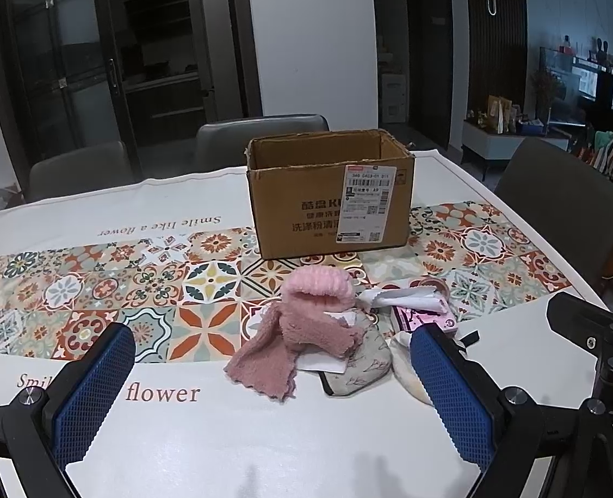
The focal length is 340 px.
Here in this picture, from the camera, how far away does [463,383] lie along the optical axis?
78 millimetres

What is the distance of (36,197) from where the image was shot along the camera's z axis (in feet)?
2.52

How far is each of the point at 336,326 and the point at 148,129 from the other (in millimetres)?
3569

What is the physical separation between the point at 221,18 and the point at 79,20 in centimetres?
77.5

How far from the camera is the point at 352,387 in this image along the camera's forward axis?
0.32 metres

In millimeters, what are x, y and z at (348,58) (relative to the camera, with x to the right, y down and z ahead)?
(219, -898, 1400)

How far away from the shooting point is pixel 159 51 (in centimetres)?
292.8

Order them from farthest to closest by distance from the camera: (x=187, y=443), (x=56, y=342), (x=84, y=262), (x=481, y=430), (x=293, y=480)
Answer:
(x=84, y=262), (x=56, y=342), (x=187, y=443), (x=293, y=480), (x=481, y=430)

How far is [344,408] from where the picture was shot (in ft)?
1.02

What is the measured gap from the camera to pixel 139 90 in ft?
9.56

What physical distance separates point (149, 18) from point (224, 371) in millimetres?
3762

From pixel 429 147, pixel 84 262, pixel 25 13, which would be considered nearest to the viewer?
pixel 84 262

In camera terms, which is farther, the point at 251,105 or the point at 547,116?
the point at 547,116

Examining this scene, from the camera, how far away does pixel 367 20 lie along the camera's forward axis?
1298 millimetres

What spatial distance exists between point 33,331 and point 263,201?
41.3cm

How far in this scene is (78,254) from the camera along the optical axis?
1.774 feet

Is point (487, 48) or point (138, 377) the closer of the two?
point (138, 377)

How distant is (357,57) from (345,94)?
0.643 feet

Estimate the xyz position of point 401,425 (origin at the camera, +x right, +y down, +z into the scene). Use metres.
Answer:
(0.097, 0.174, 0.288)

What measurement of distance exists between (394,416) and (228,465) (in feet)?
0.55

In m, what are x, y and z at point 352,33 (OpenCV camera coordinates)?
(0.242, -1.003, 1.327)

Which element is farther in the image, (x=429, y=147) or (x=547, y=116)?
(x=429, y=147)

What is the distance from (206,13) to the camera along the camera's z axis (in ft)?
4.35
